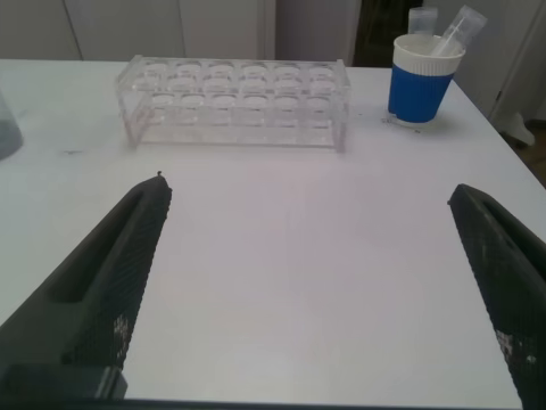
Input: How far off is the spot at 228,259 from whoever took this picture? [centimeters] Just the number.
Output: 29.8
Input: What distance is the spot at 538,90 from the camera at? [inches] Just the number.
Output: 66.8
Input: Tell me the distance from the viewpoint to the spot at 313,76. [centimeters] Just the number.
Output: 41.1
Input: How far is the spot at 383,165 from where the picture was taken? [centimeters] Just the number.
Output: 39.3
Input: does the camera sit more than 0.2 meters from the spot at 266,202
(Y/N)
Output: Y
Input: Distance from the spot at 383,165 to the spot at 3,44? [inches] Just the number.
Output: 55.1
